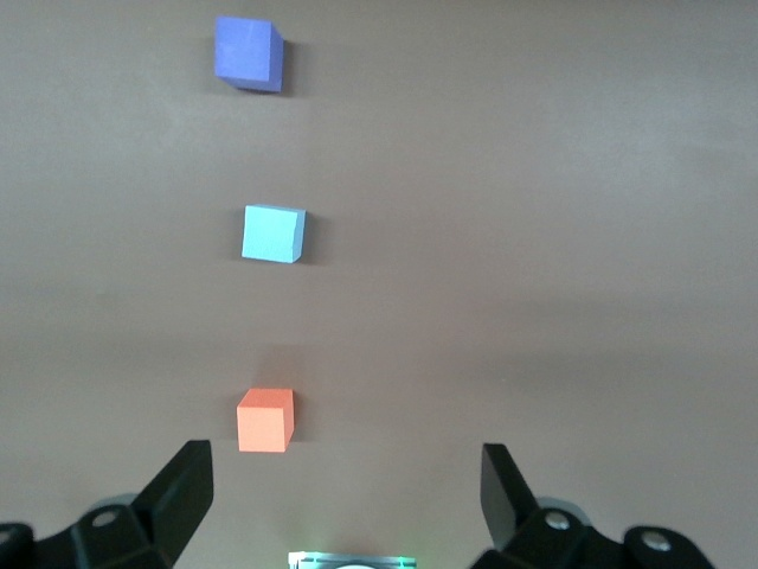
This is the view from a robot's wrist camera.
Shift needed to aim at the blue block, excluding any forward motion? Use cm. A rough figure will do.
left by 11 / up by 8
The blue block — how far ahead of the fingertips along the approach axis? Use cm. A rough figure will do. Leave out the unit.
37
